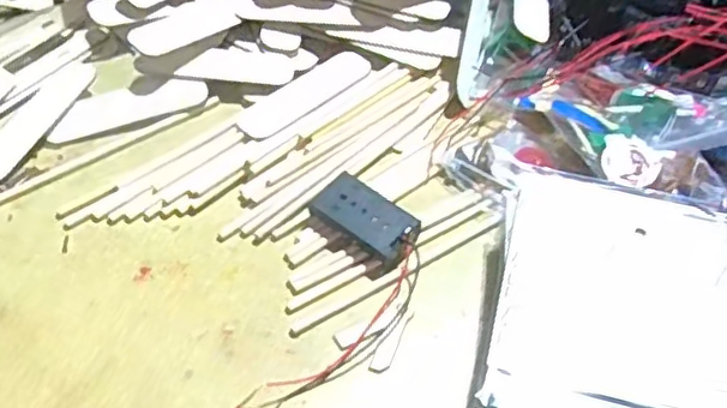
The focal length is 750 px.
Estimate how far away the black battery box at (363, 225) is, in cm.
42.8
